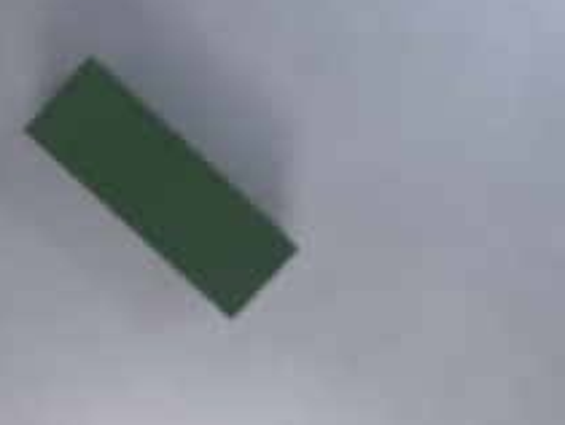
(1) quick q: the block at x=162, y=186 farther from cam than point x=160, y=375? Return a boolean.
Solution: False
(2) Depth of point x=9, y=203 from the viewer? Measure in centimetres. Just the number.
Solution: 46.7
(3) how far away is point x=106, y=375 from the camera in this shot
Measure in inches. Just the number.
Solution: 18.9
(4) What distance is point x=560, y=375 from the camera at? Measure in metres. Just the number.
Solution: 0.500
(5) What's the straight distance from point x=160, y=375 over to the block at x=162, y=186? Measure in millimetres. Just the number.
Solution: 104
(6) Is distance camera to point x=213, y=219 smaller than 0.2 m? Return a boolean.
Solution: False
